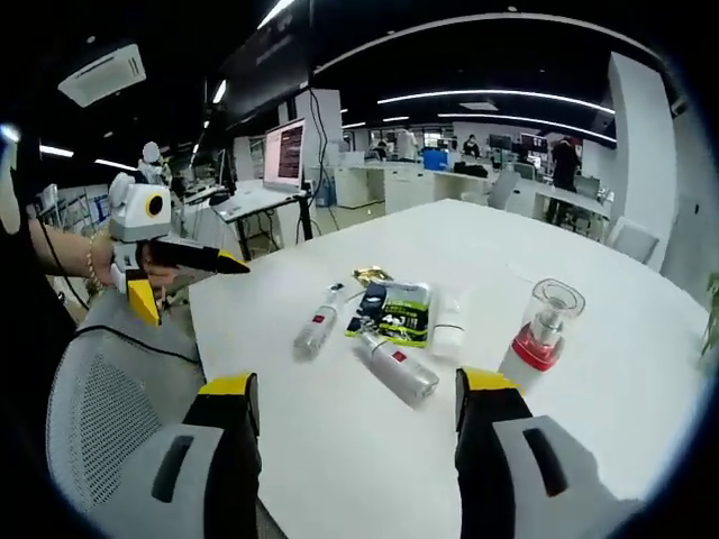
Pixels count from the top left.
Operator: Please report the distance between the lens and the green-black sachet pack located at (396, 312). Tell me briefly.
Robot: Along the camera's viewing axis, the green-black sachet pack located at (396, 312) is 36.8 cm out.
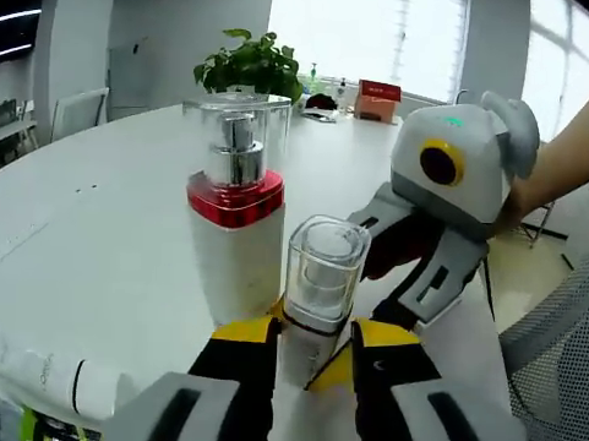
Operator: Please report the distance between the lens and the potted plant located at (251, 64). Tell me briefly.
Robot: Along the camera's viewing axis, the potted plant located at (251, 64) is 68.3 cm out.
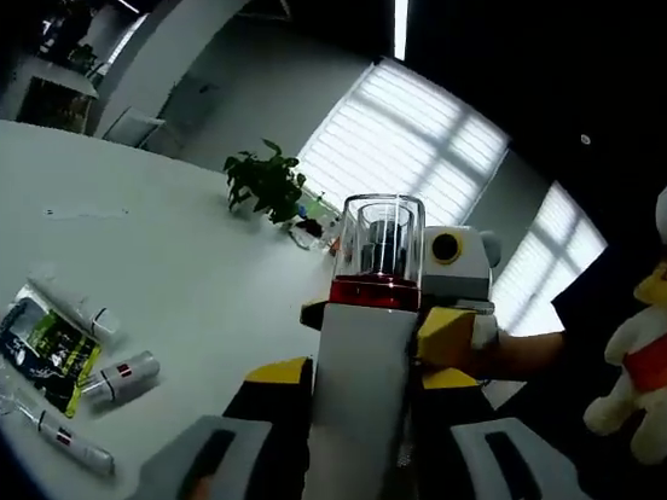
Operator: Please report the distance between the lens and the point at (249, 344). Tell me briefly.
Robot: Along the camera's viewing axis, the point at (249, 344) is 43.0 cm out.
